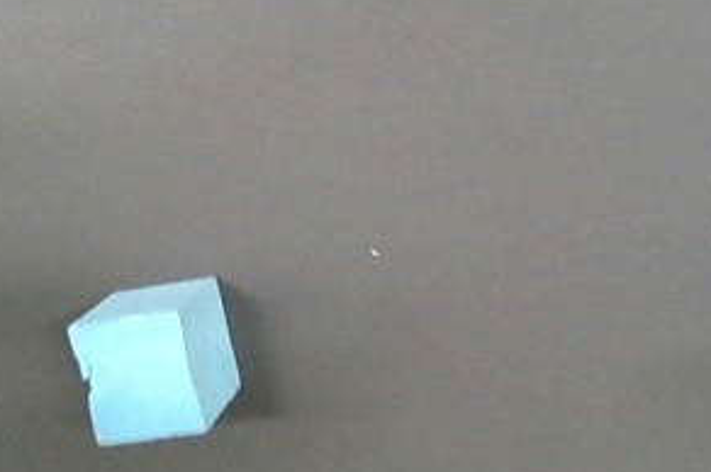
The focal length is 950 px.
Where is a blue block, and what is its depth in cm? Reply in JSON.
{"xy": [152, 346], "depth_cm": 43.7}
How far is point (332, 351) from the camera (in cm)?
49.2
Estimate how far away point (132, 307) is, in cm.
45.6
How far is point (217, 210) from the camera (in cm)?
48.2
